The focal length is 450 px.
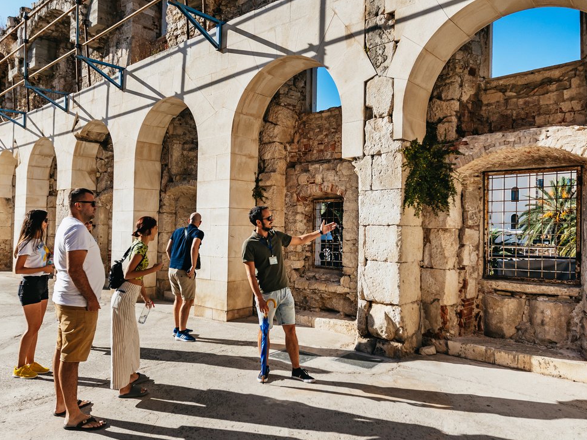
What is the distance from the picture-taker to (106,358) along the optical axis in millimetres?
5057

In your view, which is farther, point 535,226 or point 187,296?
point 535,226

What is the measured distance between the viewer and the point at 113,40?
37.2 feet

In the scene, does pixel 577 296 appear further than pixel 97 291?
Yes

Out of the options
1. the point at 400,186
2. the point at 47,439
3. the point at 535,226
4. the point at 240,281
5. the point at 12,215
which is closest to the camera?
the point at 47,439

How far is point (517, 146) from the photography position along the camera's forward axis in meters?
5.00

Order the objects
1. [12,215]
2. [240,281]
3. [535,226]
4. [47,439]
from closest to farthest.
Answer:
[47,439] → [240,281] → [535,226] → [12,215]

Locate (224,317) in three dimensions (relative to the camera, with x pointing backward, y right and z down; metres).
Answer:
(-7.05, -1.07, 1.49)

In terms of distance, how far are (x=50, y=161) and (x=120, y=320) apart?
10607 mm

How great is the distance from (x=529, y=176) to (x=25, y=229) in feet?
19.6

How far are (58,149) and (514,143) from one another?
404 inches

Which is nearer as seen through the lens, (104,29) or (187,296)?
(187,296)

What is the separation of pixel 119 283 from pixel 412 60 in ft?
12.7

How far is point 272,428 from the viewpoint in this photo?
11.4 ft

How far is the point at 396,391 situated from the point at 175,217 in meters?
6.57

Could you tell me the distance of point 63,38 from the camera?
13596 millimetres

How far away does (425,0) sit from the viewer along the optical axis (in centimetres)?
499

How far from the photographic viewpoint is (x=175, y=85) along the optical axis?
789 cm

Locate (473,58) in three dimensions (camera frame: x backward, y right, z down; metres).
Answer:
(-5.92, 2.37, -2.13)

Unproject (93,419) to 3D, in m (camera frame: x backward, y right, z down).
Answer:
(-3.38, -1.46, 1.45)

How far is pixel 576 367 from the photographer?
15.3 ft

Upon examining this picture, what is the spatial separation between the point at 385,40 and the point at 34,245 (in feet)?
14.4

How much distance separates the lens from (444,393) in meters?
4.25
